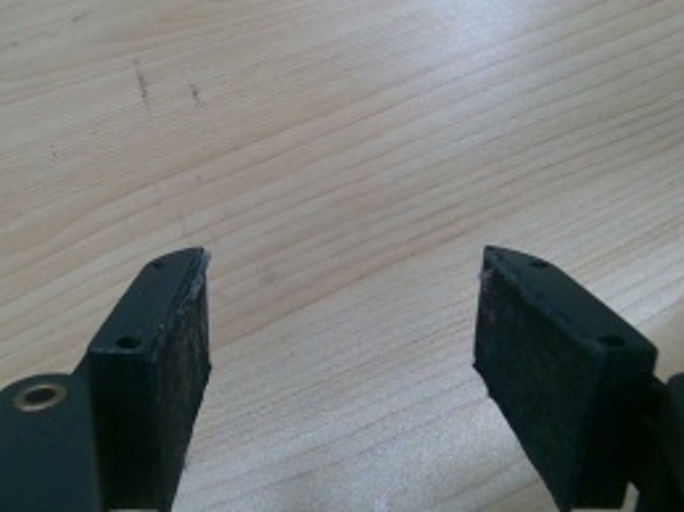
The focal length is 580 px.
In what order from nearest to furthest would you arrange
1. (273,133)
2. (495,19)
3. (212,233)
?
1. (212,233)
2. (273,133)
3. (495,19)

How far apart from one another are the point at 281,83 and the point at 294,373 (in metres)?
0.129

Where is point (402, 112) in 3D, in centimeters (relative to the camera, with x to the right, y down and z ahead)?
(2.2, -5.5, 22.2)

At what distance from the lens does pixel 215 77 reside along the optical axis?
0.244m

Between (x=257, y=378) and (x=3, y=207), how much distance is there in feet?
0.428

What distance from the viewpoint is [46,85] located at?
10.01 inches

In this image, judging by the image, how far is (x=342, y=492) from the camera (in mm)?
147

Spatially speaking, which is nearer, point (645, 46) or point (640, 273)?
point (640, 273)

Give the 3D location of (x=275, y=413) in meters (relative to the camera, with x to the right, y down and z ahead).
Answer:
(-0.019, 0.044, 0.160)

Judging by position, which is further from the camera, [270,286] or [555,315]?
[270,286]

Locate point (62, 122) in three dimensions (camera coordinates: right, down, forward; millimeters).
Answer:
(-122, -58, 238)

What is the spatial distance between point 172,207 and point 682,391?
172 mm

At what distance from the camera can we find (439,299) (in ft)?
0.577

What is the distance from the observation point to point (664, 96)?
214mm

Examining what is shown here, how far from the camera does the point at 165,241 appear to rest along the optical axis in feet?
0.646

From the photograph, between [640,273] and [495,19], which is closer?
[640,273]

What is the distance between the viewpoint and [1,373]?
17.3cm

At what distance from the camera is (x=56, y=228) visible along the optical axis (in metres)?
0.205

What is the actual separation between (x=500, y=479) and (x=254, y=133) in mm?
149

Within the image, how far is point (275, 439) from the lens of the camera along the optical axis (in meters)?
0.156

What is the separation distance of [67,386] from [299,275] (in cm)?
12.0

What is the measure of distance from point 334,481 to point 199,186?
116 millimetres

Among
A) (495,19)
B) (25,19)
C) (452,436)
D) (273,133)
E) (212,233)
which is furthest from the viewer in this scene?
(25,19)
